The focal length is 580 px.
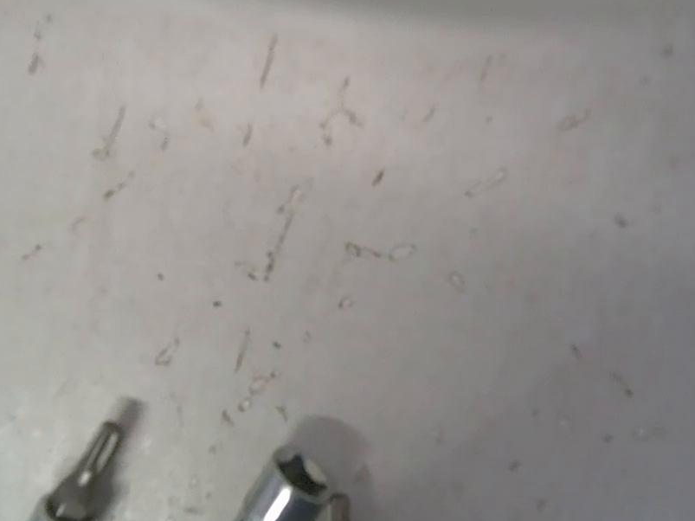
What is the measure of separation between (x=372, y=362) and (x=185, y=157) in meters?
0.04

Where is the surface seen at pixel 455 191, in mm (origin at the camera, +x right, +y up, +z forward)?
(16, 9, 88)

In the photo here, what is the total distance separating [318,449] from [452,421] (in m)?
0.02

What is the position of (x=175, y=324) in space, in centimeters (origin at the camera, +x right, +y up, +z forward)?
(-2.8, -1.0, 9.2)

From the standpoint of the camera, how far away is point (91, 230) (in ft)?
0.30

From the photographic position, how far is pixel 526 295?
0.09 meters

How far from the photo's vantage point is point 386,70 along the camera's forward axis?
0.09 meters

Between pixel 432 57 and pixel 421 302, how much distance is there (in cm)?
3.4

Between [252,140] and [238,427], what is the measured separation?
4.3 cm

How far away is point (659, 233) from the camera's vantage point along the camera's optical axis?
8.7cm

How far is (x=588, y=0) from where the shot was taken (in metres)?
0.08

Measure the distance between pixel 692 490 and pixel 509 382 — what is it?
3.3cm

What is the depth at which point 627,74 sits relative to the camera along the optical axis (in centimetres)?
8.5

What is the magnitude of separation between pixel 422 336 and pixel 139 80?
56mm

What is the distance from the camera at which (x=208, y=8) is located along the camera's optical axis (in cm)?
8.6

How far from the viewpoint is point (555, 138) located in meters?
0.09

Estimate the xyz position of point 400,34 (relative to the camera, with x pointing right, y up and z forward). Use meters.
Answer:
(0.007, 0.030, 0.086)

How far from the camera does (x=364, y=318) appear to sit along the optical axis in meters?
0.09
